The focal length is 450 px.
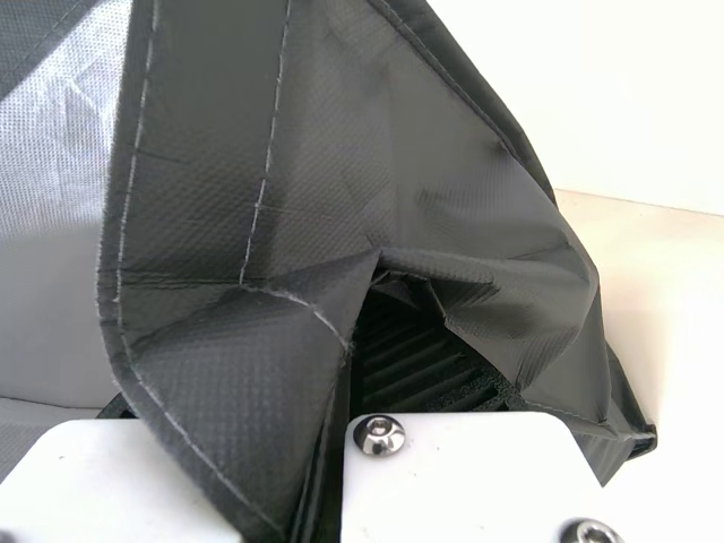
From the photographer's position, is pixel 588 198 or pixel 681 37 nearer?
pixel 681 37

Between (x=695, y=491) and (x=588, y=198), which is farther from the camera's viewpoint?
(x=588, y=198)

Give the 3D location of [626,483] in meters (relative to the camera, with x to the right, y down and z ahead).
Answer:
(0.185, 0.149, 0.309)

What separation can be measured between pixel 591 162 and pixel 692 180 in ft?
0.24

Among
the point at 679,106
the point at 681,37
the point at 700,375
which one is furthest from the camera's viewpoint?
the point at 700,375

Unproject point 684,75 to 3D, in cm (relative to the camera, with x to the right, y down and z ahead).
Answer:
(18.5, -11.2, 25.2)

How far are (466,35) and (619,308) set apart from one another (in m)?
0.24

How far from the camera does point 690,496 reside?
289 millimetres

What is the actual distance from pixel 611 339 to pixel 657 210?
0.12 m

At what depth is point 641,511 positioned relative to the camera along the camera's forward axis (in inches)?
11.74

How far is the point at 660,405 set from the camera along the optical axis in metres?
0.32

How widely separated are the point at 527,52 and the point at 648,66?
7.2 centimetres

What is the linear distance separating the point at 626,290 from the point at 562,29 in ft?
0.69

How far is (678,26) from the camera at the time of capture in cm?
22.9

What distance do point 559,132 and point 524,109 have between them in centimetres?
3.5

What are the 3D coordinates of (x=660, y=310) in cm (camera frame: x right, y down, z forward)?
(23.2, 3.1, 34.3)

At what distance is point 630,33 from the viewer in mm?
245

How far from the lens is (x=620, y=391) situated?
31.5 cm

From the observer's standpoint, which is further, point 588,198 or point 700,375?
point 588,198

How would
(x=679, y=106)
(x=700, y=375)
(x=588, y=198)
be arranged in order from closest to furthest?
1. (x=679, y=106)
2. (x=700, y=375)
3. (x=588, y=198)

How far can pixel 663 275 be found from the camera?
0.35 m

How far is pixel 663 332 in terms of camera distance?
0.34m

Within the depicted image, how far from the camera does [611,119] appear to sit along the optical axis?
312 millimetres
